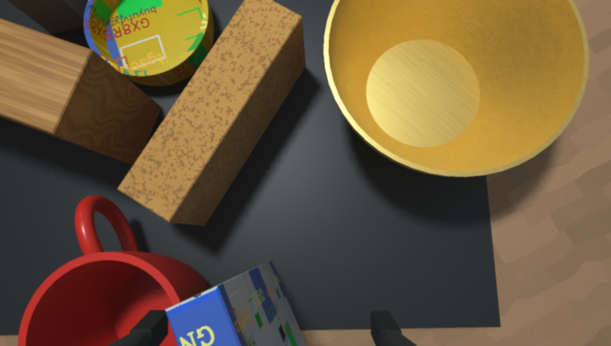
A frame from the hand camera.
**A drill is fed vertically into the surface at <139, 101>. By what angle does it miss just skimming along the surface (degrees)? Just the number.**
0

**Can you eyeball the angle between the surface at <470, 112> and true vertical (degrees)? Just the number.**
90

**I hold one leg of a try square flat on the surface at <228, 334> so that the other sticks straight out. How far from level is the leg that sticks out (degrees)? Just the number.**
89

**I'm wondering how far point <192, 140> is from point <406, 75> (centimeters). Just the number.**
16.4

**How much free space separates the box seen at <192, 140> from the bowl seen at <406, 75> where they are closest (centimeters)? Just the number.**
1.7

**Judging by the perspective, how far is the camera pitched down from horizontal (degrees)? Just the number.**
81

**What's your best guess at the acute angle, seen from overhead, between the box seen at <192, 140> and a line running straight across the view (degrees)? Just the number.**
59

